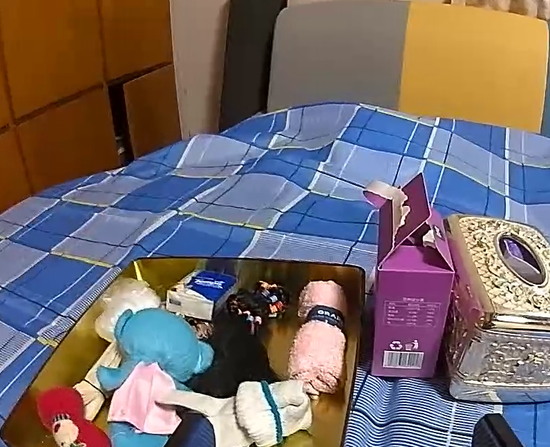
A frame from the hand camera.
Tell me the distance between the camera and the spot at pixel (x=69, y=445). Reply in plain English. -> It's 263 millimetres away.
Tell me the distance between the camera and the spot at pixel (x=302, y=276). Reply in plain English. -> It's 451 millimetres away.
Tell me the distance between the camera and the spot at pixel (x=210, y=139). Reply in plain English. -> It's 959 millimetres away.
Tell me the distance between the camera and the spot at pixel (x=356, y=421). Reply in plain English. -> It's 319 millimetres away.
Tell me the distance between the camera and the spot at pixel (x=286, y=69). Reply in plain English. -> It's 1190 millimetres away.
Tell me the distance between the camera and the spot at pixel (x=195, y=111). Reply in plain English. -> It's 1662 millimetres away.
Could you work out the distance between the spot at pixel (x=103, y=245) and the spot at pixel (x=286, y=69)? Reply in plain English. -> approx 784 millimetres
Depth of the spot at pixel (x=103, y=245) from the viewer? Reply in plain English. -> I'd say 645 millimetres.
